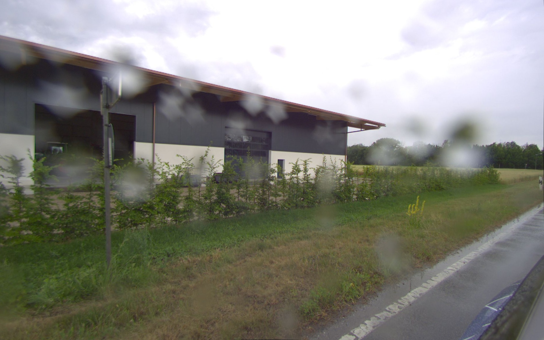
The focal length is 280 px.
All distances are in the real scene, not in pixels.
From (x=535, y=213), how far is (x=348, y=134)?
31505 mm

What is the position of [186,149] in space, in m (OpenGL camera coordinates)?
(-7.09, 1.46, -24.47)

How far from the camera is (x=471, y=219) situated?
7.19m

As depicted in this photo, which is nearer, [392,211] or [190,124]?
[392,211]

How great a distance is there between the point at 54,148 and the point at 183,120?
12075 millimetres

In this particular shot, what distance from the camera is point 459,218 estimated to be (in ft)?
24.4

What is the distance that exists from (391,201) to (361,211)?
132 inches

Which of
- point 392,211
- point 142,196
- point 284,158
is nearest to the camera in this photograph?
point 142,196

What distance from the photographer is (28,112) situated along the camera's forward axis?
57.7 ft

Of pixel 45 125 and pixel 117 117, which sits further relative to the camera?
pixel 117 117

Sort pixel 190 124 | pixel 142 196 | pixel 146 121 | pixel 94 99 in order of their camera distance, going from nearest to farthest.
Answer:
1. pixel 142 196
2. pixel 94 99
3. pixel 146 121
4. pixel 190 124

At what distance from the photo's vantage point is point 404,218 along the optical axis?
28.9ft

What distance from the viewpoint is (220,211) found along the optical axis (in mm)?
8090

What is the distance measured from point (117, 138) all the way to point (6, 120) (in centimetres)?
2443

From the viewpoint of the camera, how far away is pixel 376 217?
9.47 meters

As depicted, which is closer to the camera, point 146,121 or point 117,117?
point 146,121

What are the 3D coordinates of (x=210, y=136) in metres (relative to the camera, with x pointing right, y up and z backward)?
(-5.34, 2.67, -25.91)

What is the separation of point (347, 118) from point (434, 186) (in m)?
15.3

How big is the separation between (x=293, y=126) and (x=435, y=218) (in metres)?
26.0

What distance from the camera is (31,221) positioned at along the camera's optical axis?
17.5ft

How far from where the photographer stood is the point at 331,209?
1029 centimetres

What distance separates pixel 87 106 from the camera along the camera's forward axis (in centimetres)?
1961

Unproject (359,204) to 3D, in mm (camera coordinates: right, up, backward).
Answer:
(3688, -1472, -11424)
